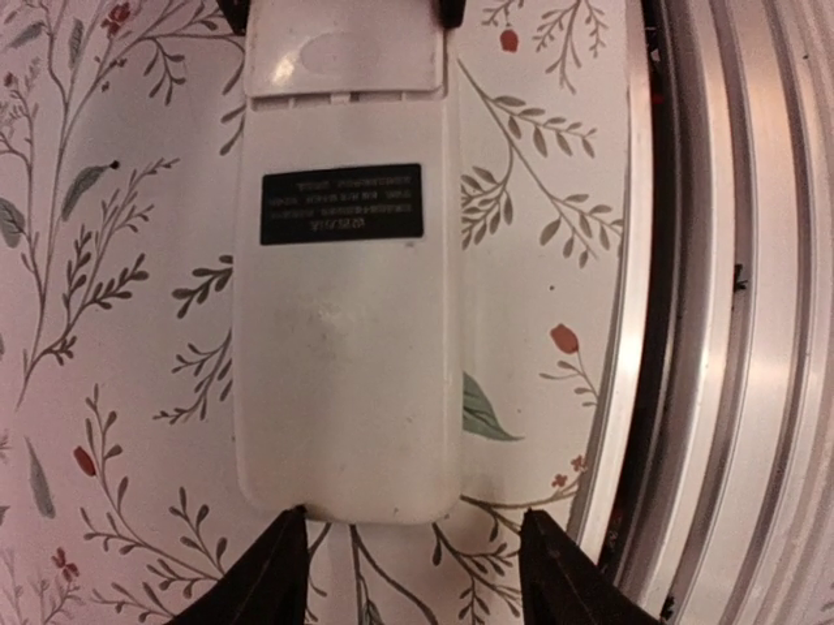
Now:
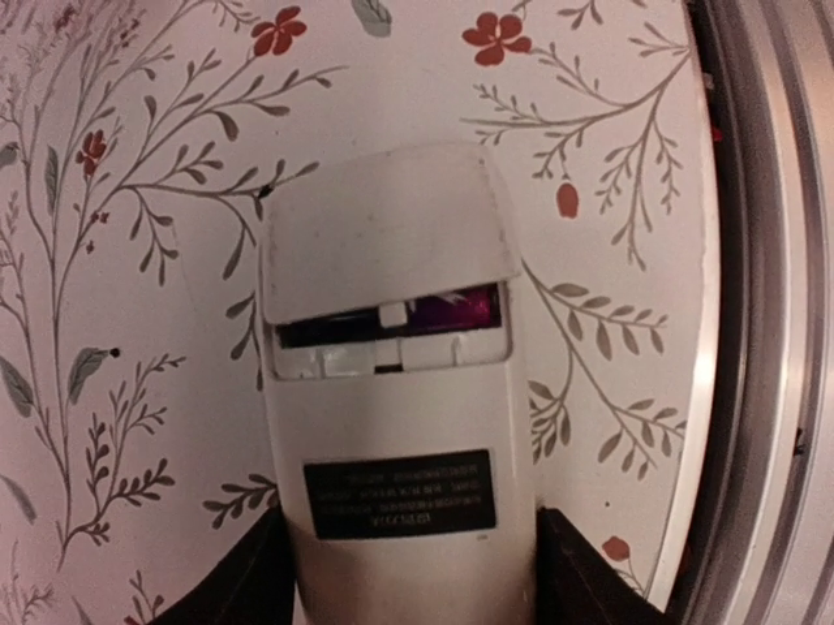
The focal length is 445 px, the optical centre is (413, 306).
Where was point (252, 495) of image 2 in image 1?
[219, 277]
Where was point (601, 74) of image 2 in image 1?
out of view
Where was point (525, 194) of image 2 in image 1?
[474, 34]
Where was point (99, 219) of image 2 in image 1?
[117, 64]
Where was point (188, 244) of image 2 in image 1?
[195, 72]
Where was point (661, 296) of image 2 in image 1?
[590, 114]
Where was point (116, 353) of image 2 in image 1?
[115, 165]
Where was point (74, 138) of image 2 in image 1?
[101, 10]
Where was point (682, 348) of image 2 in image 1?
[611, 156]
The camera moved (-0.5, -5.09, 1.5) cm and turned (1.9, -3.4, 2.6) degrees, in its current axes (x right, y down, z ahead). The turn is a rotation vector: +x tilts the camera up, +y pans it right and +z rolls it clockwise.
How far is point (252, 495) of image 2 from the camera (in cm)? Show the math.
Match in image 1: (219, 277)
Lens distortion: too large to triangulate
Estimated depth ≈ 10.3 cm
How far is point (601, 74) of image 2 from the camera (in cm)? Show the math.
Match in image 1: out of view, so can't triangulate
Estimated depth ≈ 9.9 cm
